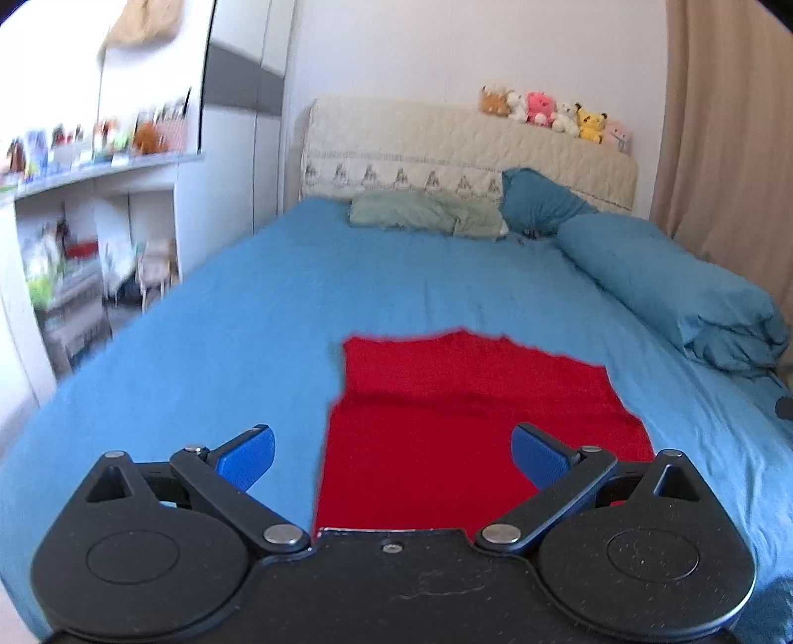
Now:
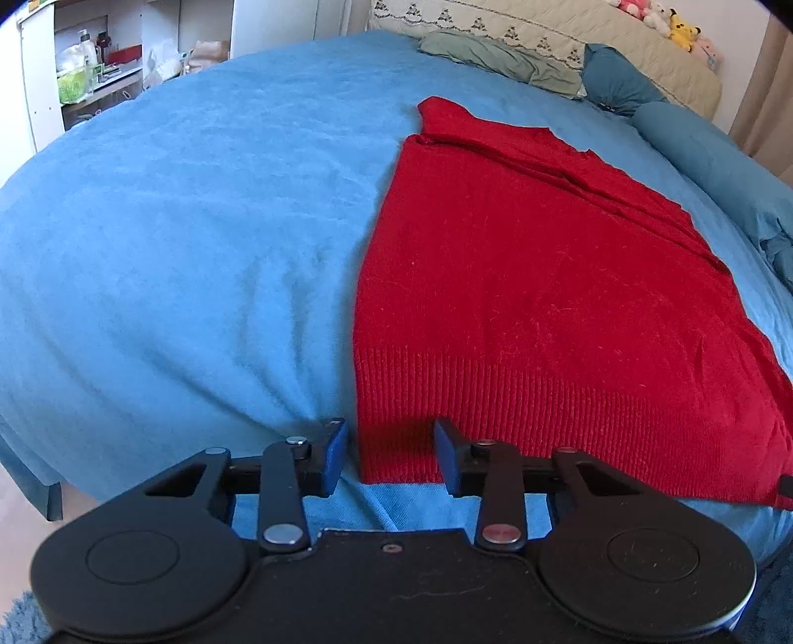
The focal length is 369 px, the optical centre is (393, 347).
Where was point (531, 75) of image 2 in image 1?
[454, 226]
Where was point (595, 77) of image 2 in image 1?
[516, 204]
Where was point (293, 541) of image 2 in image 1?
on the gripper
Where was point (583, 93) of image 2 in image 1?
[505, 230]
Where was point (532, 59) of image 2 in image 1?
[453, 209]
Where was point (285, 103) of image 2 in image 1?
[230, 375]
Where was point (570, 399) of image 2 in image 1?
out of view
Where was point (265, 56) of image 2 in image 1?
[208, 278]
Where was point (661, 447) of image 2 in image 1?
out of view
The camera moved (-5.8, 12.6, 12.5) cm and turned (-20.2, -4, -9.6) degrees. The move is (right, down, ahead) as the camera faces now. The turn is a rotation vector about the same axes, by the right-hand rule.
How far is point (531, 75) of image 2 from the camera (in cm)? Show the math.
Match in image 1: (454, 226)
Lens distortion: too large to triangulate
Depth by eye ≈ 101.7 cm
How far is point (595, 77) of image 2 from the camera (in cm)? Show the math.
Match in image 1: (516, 204)
Lens distortion: too large to triangulate
Depth by eye ≈ 112.3 cm
